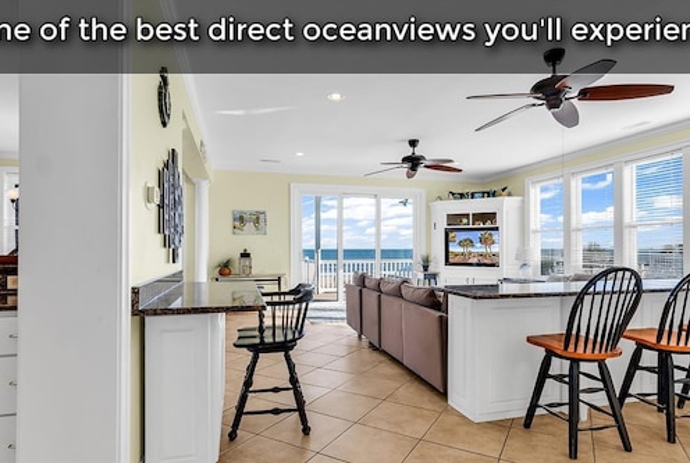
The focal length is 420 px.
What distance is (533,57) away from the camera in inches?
127

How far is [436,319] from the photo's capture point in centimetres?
303

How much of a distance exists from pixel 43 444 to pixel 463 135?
5.07m

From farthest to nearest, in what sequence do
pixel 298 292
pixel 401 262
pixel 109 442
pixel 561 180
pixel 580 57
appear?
pixel 401 262, pixel 561 180, pixel 580 57, pixel 298 292, pixel 109 442

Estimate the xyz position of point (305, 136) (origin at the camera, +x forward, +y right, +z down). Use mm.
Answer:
(5370, -503, -1197)

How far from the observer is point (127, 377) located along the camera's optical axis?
5.28 feet

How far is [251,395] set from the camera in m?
3.08

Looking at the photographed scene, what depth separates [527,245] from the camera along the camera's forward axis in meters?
7.33

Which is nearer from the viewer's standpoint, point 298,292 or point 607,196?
point 298,292

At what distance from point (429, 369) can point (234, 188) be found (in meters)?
5.27

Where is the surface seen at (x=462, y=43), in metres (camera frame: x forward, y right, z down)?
(3.01, 0.83, -1.32)

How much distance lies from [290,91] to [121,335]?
283 centimetres

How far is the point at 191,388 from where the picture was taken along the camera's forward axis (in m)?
1.93

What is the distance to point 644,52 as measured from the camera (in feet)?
10.3

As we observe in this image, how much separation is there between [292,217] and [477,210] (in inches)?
133

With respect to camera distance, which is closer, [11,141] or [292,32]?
[292,32]

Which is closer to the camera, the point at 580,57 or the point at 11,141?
the point at 580,57

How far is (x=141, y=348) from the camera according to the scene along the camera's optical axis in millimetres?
1917

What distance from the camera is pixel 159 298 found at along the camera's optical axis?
6.84 feet

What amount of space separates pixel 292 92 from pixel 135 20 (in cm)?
210

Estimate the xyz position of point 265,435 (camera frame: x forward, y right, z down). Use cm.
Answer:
(243, -47, 121)

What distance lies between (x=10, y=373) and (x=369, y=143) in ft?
15.2

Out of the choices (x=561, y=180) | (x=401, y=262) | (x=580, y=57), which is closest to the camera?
(x=580, y=57)
